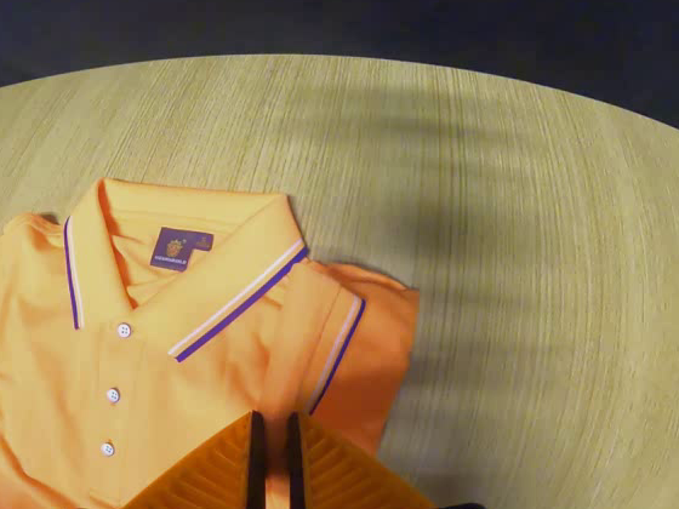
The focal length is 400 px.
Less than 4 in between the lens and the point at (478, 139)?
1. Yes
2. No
2. No
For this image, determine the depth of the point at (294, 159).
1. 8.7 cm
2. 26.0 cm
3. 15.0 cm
2. 26.0 cm
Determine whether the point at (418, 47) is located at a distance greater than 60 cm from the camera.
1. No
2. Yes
1. No
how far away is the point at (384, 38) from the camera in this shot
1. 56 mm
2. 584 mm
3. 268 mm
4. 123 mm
3. 268 mm
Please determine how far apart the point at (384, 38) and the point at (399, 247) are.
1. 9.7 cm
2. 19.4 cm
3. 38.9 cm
2. 19.4 cm
